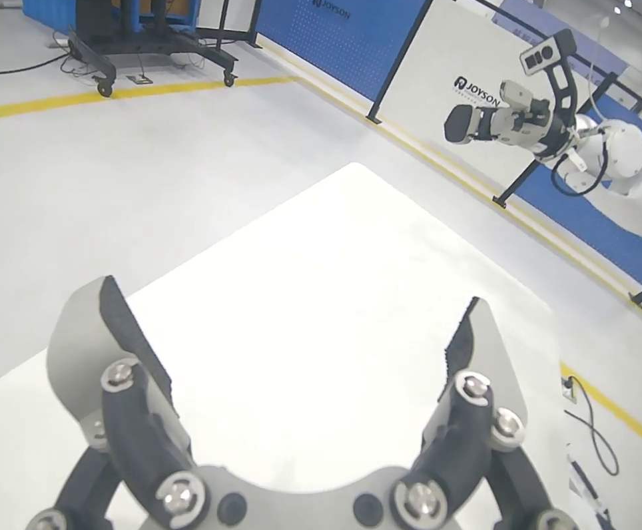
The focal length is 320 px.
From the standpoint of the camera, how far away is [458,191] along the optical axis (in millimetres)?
2828

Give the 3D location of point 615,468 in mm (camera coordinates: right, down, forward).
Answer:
(1329, 905, 1323)

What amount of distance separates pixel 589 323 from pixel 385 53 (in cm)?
270.0

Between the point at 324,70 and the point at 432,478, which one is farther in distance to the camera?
the point at 324,70

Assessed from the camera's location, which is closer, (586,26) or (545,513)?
(545,513)

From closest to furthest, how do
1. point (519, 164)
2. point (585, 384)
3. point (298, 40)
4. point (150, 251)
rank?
point (150, 251) < point (585, 384) < point (519, 164) < point (298, 40)

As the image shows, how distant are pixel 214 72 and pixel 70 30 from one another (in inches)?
39.46

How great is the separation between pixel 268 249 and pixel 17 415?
330mm

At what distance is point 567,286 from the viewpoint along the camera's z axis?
241.2cm

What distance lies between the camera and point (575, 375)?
5.519 feet

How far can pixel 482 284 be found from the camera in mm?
681

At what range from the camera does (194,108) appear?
6.511 feet

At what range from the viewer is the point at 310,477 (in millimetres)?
282

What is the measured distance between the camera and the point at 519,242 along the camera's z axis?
2597 millimetres

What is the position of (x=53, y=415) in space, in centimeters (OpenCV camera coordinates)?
(-21.4, 12.0, 22.8)

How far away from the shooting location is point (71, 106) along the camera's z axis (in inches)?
59.96

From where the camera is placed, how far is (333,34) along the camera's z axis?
3030mm

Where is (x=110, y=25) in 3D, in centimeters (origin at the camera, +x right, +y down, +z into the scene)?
(-119.8, -137.6, 174.7)

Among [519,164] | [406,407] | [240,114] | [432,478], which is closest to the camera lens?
[432,478]

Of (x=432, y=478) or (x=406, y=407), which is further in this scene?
(x=406, y=407)

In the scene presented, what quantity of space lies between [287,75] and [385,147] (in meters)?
1.238

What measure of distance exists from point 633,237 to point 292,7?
3659mm

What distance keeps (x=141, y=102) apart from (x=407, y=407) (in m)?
2.123
